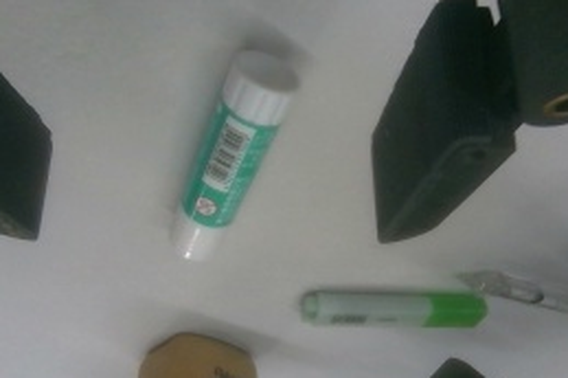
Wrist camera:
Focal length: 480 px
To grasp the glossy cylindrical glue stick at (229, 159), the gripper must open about 24mm.
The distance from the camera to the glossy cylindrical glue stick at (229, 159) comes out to 181mm.
